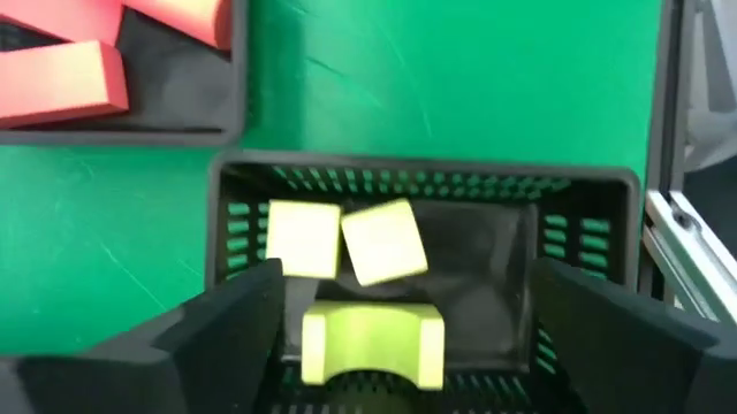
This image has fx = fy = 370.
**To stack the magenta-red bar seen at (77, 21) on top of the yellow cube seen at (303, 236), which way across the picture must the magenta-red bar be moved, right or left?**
right

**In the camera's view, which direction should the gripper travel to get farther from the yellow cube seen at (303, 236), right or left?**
right

